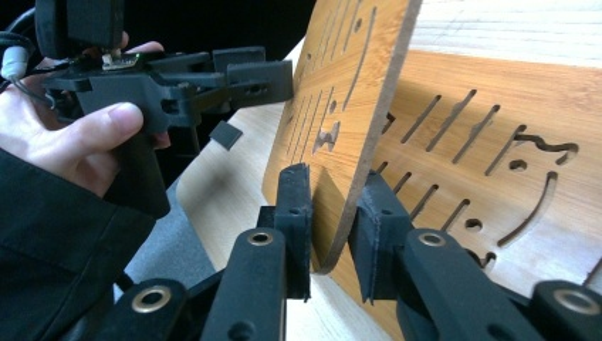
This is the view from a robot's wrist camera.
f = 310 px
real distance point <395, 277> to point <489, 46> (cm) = 16.5
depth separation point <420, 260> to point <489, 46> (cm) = 11.4
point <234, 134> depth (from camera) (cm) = 28.1
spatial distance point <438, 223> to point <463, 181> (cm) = 2.2
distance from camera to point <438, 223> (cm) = 13.0
